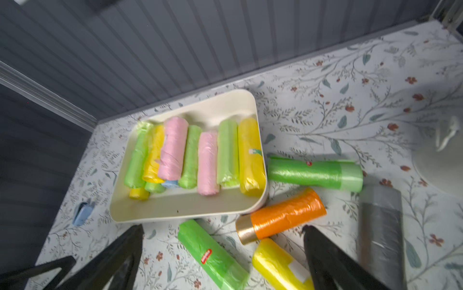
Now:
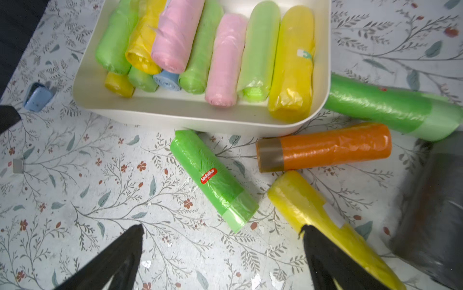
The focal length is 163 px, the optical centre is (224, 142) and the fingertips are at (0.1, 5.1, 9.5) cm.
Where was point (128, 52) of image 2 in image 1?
[143, 176]
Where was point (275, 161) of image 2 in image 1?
[249, 234]
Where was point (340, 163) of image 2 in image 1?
[296, 224]
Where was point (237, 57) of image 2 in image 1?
[213, 159]
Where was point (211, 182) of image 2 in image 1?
[208, 261]
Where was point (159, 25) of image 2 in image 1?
[161, 157]
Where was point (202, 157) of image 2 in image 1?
[200, 241]
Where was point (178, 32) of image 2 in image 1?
[173, 159]
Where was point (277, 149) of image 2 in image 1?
[249, 225]
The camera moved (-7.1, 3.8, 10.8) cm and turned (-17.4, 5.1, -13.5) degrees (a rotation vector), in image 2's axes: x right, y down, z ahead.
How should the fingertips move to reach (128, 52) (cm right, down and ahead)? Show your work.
Same point in image 1: (143, 176)
Lens distortion: small, but non-square pixels can throw off triangulation
Depth by eye ~ 23.0 cm
Right of the camera ~ -13.6 cm
Down from the camera ~ -11.9 cm
Offset = (right, down, depth) - fingertips = (-13.6, -11.9, 23.0) - (0.1, 5.1, 9.5) = (-13.7, -17.0, 13.5) cm
Would closing now pinch that exact spot? no
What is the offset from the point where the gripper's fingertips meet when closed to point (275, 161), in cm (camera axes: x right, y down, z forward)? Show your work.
Same point in image 1: (249, 234)
Lens distortion: small
Without the rotation = (249, 234) rotated by (17.4, -5.1, 13.5) degrees = (218, 178)
Parallax in x = 218 - 275 = -57 px
Pixels from centre = 218 - 224 = -6 px
Depth = (focal length * move right - pixels from centre * move ahead) / parallax = (163 * (-7.1) - (-6) * 10.8) / (-57) = (-1157.3 - (-64.8)) / (-57) = -1092.5 / (-57) = 19.2 cm
Right of the camera ~ 6.0 cm
Down from the camera ~ 2.1 cm
Offset = (right, down, depth) - fingertips = (6.0, 2.1, 19.2) - (0.1, 5.1, 9.5) = (5.9, -3.0, 9.7) cm
Would closing now pinch that exact spot? no
